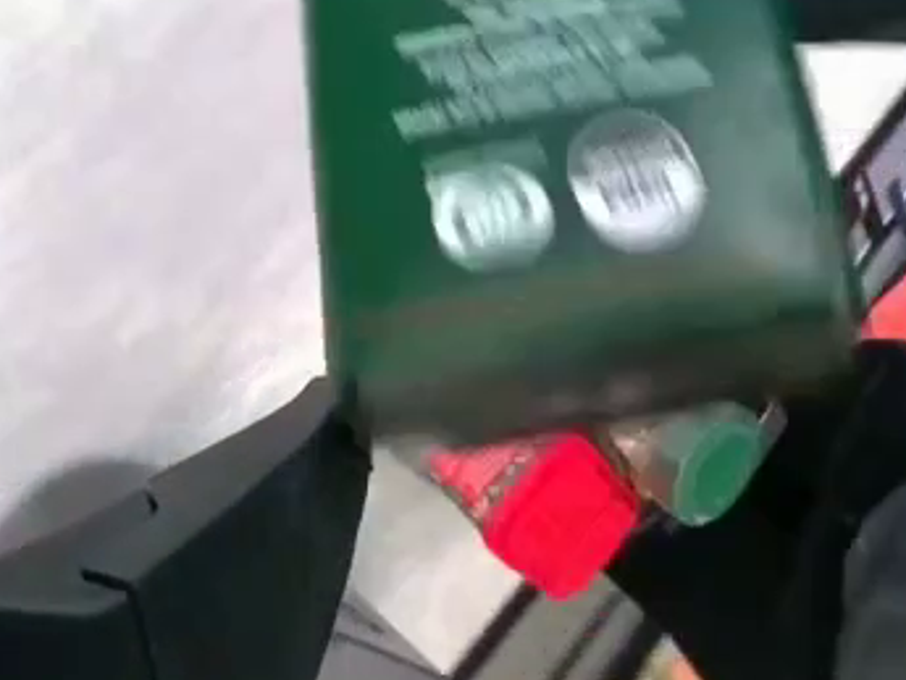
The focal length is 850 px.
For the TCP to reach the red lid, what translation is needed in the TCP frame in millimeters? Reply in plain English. The fingertips need to go 14 millimetres to the left, 116 millimetres down and 139 millimetres forward.
